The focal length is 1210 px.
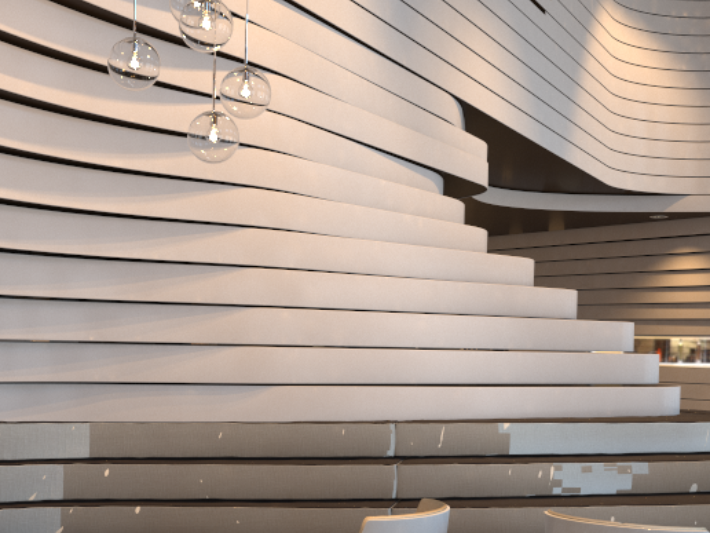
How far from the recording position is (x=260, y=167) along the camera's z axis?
5.60 m

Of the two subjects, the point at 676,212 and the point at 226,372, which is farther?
the point at 676,212

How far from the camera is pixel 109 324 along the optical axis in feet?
17.3

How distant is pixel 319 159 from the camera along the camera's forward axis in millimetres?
6088

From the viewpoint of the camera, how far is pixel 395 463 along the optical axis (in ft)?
18.3

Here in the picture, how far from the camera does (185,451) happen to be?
5.43 meters

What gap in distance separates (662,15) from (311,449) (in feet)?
28.4

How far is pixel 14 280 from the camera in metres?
4.91

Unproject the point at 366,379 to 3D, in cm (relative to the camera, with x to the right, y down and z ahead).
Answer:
(6, 55, 586)

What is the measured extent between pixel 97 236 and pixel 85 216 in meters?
0.09

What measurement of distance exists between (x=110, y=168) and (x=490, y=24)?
13.8 feet

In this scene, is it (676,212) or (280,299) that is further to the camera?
(676,212)

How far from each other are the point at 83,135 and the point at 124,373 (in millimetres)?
1091

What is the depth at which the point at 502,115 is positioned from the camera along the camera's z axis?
8.91m

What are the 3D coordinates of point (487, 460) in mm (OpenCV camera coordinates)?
(635, 928, 5766)

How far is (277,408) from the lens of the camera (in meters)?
5.60

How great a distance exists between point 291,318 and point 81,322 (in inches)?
38.9

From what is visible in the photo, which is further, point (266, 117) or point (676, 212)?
point (676, 212)

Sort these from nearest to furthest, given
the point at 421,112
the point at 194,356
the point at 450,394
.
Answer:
the point at 194,356, the point at 450,394, the point at 421,112

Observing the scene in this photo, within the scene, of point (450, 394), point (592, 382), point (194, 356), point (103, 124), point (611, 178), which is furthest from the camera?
point (611, 178)

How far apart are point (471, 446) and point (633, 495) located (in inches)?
34.6

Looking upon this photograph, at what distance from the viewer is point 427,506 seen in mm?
4046

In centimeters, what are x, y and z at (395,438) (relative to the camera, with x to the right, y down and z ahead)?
(19, 82, 574)
